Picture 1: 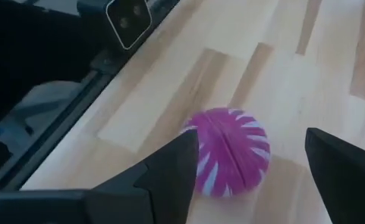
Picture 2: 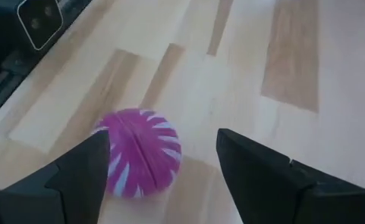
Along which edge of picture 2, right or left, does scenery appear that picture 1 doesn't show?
Right
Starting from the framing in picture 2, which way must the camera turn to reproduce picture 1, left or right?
Left
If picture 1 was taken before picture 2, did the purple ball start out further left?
No
